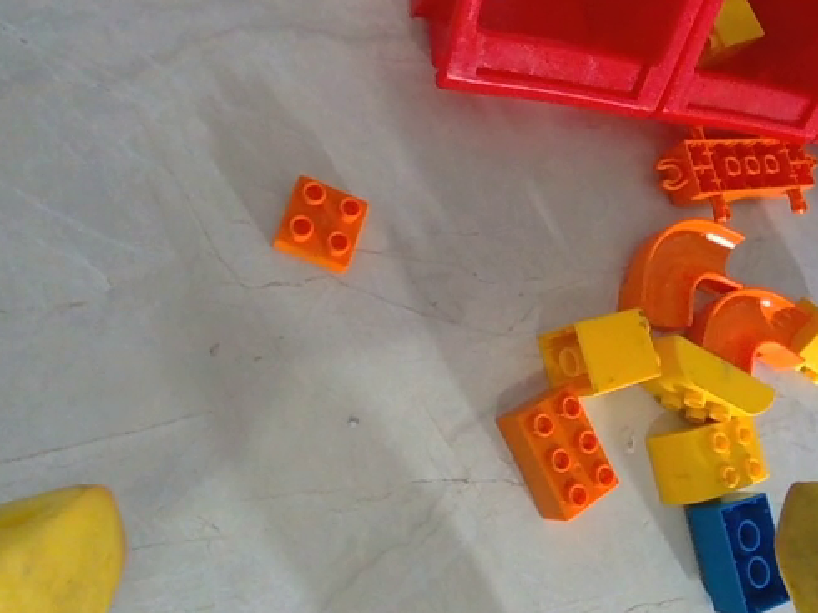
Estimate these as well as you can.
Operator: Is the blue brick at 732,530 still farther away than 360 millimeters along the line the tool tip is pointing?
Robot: no
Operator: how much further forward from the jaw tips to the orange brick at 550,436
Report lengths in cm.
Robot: approx. 14.7 centimeters
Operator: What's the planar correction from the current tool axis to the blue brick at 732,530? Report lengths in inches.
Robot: right: 5.2 inches, down: 6.4 inches
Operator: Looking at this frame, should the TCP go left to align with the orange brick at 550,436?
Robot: no
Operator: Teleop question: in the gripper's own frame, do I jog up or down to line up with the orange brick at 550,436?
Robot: down
